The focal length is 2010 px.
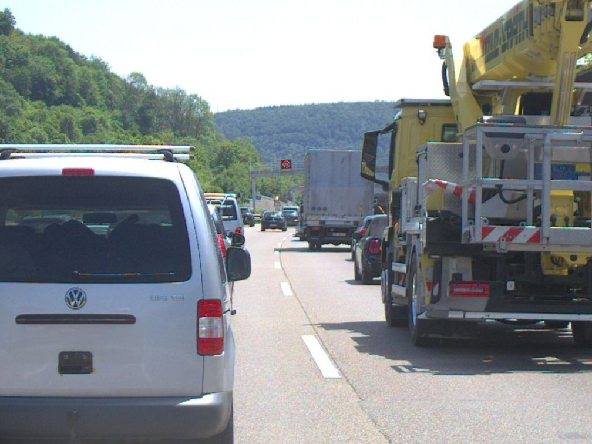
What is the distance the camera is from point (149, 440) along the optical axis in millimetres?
10476

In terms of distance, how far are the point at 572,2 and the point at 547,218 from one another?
113 inches

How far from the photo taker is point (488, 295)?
19.4 m

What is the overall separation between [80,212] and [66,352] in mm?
737

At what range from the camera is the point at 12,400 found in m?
10.5

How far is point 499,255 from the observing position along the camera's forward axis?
1913 cm

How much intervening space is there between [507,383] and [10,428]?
327 inches

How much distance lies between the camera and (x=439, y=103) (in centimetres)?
2679

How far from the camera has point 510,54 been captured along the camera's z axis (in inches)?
926

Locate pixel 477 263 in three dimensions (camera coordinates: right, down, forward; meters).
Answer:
(1.89, 0.43, 21.01)

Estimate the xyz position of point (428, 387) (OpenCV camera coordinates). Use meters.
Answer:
(1.15, 1.42, 17.44)

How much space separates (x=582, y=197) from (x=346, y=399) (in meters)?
4.73

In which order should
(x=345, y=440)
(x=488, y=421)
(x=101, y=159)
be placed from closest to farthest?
(x=101, y=159)
(x=345, y=440)
(x=488, y=421)

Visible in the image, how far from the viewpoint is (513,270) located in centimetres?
2114

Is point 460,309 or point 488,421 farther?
point 460,309

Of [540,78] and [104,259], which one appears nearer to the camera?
[104,259]

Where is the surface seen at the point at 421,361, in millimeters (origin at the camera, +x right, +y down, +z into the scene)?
(1252, 1386, 20190)

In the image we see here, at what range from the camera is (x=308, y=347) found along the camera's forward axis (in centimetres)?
2212

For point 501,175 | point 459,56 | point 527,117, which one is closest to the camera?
point 501,175

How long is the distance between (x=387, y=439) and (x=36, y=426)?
3.57 metres

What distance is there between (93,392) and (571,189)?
9311mm

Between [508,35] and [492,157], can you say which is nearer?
[492,157]

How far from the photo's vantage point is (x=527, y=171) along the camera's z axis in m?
20.8
